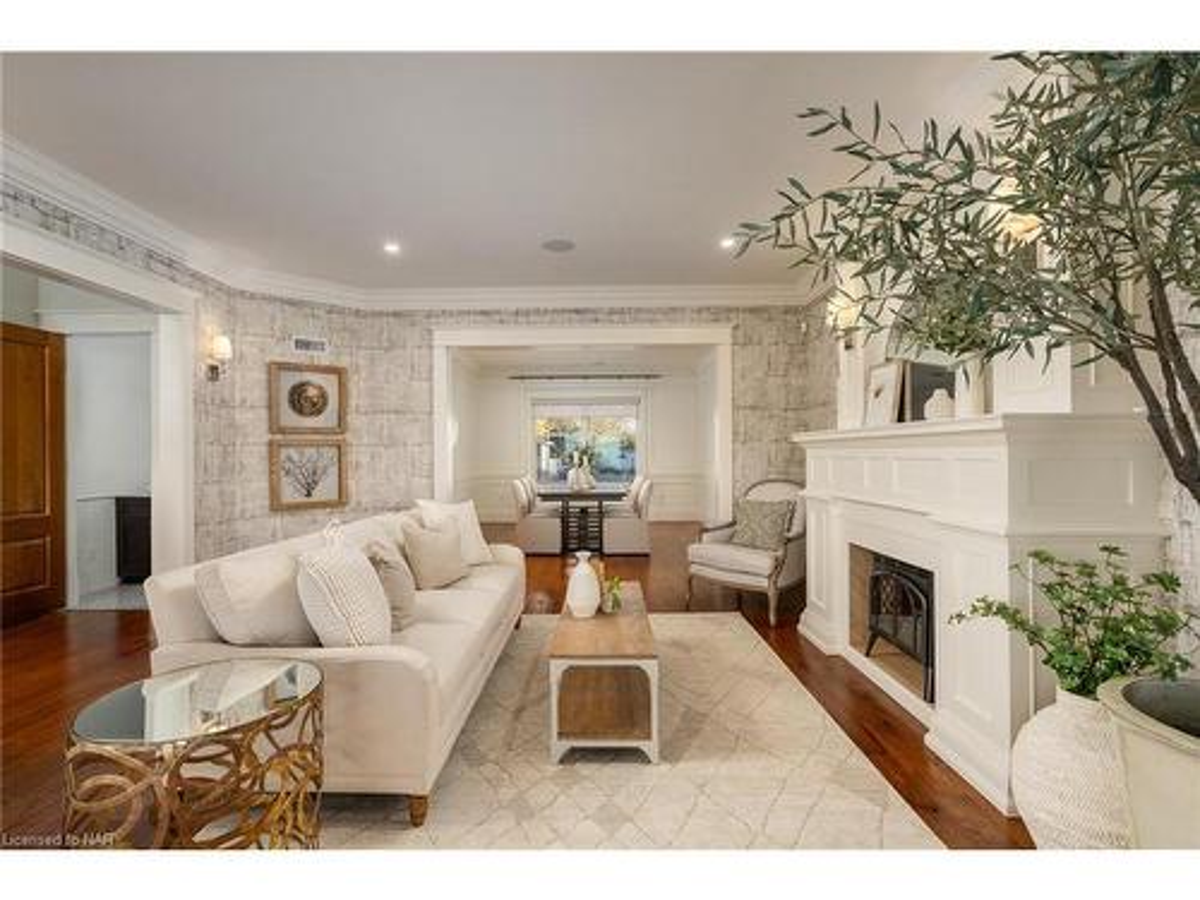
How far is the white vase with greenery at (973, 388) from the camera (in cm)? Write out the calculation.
Edges: (971, 360), (971, 417)
Real size ~ 26.7 cm
Size in pixels = 417 - 360 = 57 px
Focal length ~ 570 px
Distance = focal length * real size / size in pixels = 570 * 26.7 / 57 = 267.0 cm
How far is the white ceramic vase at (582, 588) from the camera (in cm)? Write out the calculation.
Edges: (585, 550), (581, 618)
Real size ~ 34.0 cm
Size in pixels = sqrt((585 - 581)**2 + (618 - 550)**2) = 68 px
Distance = focal length * real size / size in pixels = 570 * 34.0 / 68 = 285.0 cm
